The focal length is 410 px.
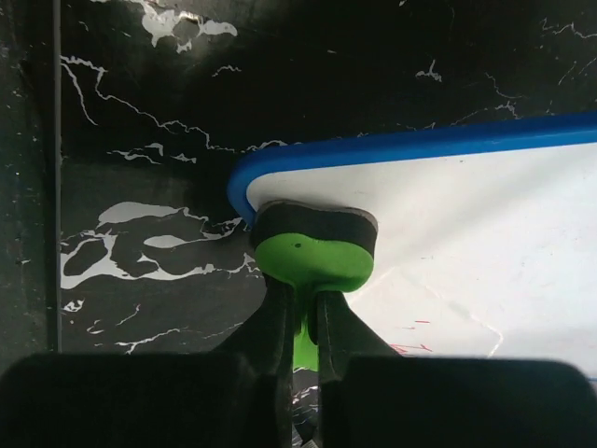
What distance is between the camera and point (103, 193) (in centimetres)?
13.4

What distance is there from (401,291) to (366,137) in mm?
82

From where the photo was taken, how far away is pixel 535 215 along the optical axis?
112mm

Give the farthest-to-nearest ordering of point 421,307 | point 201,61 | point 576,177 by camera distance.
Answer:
point 421,307, point 201,61, point 576,177

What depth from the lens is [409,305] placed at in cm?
17.3

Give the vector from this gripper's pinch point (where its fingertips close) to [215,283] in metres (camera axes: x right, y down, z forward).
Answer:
(-0.035, 0.008, 0.038)

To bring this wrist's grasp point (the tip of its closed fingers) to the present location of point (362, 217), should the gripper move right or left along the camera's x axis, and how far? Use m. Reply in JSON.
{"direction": "right", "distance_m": 0.021}

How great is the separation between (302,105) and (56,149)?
0.080m

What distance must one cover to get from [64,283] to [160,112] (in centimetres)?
7.4

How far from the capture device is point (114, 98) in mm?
117

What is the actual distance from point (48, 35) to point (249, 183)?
6.7 centimetres

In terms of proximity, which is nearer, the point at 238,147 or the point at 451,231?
the point at 451,231

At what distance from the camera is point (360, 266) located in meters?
0.118

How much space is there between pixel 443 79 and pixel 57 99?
14.4 cm

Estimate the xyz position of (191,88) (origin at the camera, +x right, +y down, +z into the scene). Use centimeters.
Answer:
(-3.2, -4.1, 12.5)

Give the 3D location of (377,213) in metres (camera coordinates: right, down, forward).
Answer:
(0.023, -0.003, 0.118)

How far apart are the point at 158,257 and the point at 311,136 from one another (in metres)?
0.077

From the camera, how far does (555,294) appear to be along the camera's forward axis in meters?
0.155

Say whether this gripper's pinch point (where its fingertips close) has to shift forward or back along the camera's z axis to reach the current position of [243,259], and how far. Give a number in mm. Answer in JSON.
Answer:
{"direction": "forward", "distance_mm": 36}

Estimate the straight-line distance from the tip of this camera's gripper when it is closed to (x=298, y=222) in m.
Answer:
0.042

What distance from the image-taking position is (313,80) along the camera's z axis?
14.3 cm

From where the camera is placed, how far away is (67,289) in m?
0.151

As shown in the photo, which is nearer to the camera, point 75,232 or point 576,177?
point 576,177

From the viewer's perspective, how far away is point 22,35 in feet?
0.358

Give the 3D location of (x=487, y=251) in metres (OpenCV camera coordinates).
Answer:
(0.063, 0.009, 0.131)

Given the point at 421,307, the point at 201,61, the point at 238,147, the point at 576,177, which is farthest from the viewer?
the point at 421,307

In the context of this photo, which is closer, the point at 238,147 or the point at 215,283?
the point at 238,147
